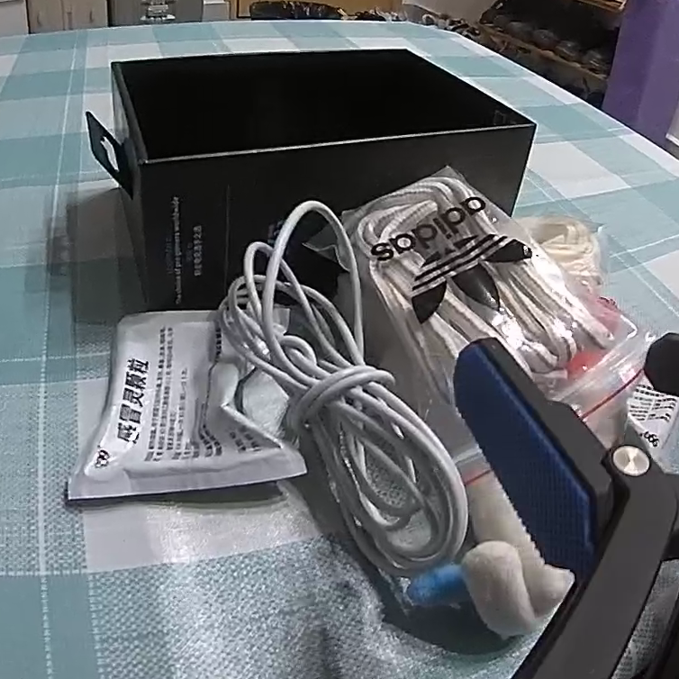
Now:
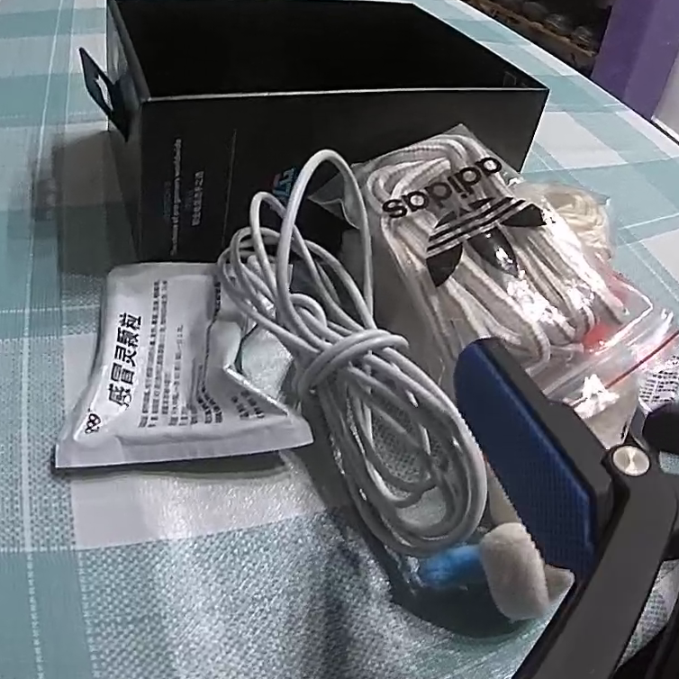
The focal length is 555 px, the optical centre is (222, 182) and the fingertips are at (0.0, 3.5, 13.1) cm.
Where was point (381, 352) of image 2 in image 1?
[368, 387]
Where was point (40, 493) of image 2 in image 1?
[55, 522]
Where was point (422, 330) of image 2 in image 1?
[410, 364]
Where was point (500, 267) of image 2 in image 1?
[483, 302]
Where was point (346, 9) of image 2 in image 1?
[341, 60]
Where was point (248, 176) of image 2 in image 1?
[244, 227]
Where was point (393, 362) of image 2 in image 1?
[380, 397]
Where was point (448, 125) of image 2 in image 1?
[435, 168]
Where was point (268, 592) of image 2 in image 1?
[265, 612]
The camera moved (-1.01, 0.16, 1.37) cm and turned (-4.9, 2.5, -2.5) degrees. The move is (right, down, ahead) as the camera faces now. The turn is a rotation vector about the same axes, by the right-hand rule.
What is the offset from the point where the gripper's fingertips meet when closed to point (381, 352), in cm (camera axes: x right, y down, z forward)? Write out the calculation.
Match in image 1: (368, 387)
Lens distortion: noticeable, but triangulation still works here
Without the rotation = (368, 387) rotated by (4.9, -2.5, 2.5) degrees = (331, 338)
Shift in x = 331 - 381 = -50 px
Pixels from centre = 331 - 222 = 109 px
Depth = (focal length · move right - pixels from centre · move ahead) / shift = (555 · (-1.01) - 109 · 1.37) / (-50) = (-560.55 - 149.33) / (-50) = -709.88 / (-50) = 14.2 cm
Right of the camera ≈ 4.4 cm
Down from the camera ≈ 4.7 cm
Offset = (right, down, depth) - fingertips = (4.4, 4.7, 14.2) - (0.0, 3.5, 13.1) = (4.4, 1.2, 1.1) cm
Would the fingertips close on that exact spot? maybe
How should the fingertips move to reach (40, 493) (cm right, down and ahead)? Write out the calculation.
Match in image 1: (55, 522)
Lens distortion: too large to triangulate
Depth ≈ 13.0 cm
Right of the camera ≈ -5.0 cm
Down from the camera ≈ 8.6 cm
Offset = (right, down, depth) - fingertips = (-5.0, 8.6, 13.0) - (0.0, 3.5, 13.1) = (-5.0, 5.1, -0.1) cm
Would the fingertips close on that exact spot? no
